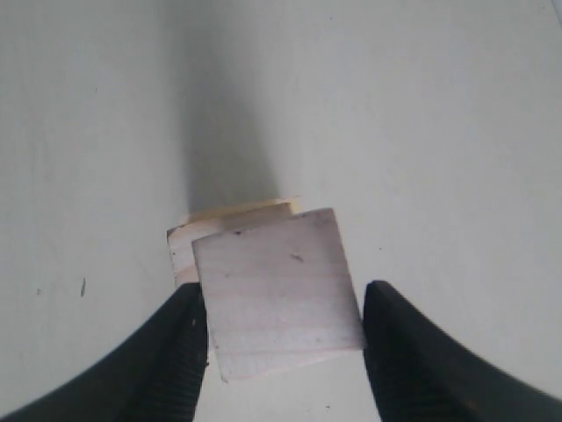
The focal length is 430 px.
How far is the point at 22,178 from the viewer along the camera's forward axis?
35.5 centimetres

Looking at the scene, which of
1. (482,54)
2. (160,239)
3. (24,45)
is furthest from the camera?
(482,54)

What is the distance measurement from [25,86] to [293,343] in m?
0.361

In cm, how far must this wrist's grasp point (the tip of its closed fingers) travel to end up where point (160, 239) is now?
25.4

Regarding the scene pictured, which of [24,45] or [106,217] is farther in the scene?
[24,45]

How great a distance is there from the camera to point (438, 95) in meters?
0.406

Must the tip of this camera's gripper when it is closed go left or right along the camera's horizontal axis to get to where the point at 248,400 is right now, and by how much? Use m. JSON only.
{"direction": "left", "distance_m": 0.026}

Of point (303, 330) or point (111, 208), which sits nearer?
point (303, 330)

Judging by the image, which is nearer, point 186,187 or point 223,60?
point 186,187

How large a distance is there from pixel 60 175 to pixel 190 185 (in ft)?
0.348

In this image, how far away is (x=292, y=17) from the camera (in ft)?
1.343

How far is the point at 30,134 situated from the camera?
364mm

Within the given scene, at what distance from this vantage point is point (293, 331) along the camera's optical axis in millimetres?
118

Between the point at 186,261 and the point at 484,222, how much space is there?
0.305 metres

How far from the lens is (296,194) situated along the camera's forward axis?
372 mm

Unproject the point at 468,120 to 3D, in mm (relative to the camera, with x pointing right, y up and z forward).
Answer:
(174, 68, 404)

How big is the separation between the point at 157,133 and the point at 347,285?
0.293 meters

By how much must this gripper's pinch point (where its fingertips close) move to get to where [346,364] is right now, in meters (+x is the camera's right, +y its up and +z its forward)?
(0.051, -0.101, 0.224)

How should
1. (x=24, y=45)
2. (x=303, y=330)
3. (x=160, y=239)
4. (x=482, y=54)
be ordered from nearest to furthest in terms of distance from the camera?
(x=303, y=330) < (x=160, y=239) < (x=24, y=45) < (x=482, y=54)

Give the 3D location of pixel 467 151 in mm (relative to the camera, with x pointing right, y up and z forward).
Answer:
(171, 38, 396)

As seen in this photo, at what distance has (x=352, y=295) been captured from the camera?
11.9 centimetres

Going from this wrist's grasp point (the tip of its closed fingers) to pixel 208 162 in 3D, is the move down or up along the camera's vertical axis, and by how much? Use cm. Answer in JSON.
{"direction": "up", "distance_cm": 6.1}

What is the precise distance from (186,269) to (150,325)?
7.2 cm

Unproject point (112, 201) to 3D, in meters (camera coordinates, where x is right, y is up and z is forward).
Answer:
(-0.137, -0.006, 0.358)

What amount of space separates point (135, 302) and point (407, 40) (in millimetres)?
338

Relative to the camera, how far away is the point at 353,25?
41.3cm

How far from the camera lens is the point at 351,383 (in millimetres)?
341
